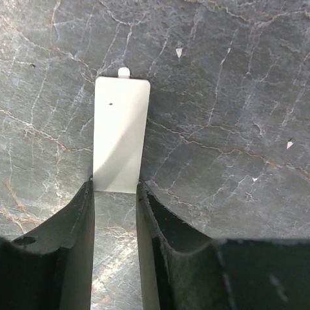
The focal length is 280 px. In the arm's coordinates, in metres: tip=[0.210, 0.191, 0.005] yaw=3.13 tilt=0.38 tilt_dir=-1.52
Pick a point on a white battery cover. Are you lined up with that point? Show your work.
White battery cover: pixel (121, 132)
Going straight down, the gripper lands at: (116, 186)
Offset right in the picture: about 0.003 m
Offset up in the picture: about 0.032 m
Picture right, in the arm's axes = (cos(yaw), sin(yaw)) = (cos(3.13), sin(3.13)) = (-1.000, 0.012)
Picture up, in the arm's axes = (-sin(yaw), cos(yaw)) = (-0.012, -1.000)
Move = offset right * picture right + offset up * picture up = 0.003 * (-1.000, 0.012) + 0.032 * (-0.012, -1.000) = (-0.003, -0.032) m
Goal = tip + move = (0.210, 0.191) + (-0.003, -0.032) = (0.207, 0.159) m
Length of the move = sqrt((-0.003)^2 + (-0.032)^2) = 0.032 m
Lined up (within 0.02 m)? 0.032 >= 0.02, so no
